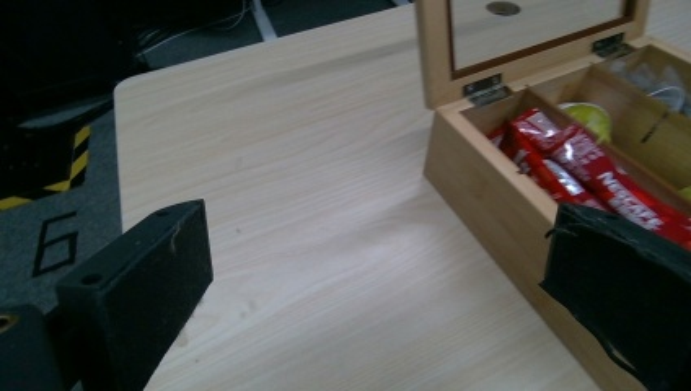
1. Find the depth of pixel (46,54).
About 1.285 m.
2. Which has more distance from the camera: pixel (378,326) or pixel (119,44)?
Pixel (119,44) sits farther back.
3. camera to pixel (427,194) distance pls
0.310 m from the camera.
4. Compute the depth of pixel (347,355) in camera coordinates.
0.230 m or so.
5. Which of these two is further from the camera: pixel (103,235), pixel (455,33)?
My answer is pixel (103,235).
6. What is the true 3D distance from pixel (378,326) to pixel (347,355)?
Somewhere around 0.028 m.
